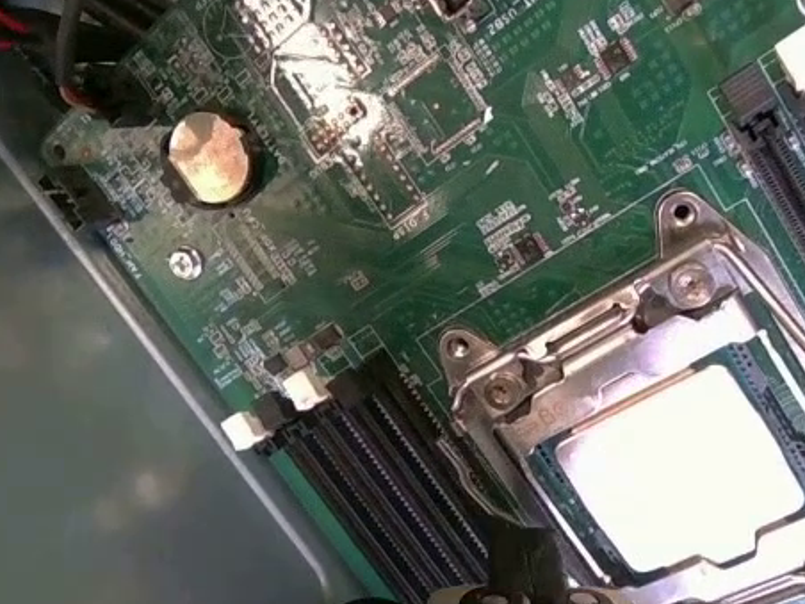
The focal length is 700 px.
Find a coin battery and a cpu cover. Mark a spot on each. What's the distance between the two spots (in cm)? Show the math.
Coin battery: pixel (209, 157), depth ~ 15.4 cm
Cpu cover: pixel (597, 353), depth ~ 14.7 cm
Offset across the image ~ 9.4 cm
Depth offset = 15.4 - 14.7 = 0.7 cm
Distance = sqrt(offset across the image**2 + depth offset**2) = sqrt(9.4**2 + 0.7**2) = 9.4 cm
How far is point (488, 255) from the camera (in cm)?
15.2
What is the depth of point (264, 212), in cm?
16.0
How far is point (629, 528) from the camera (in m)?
0.16
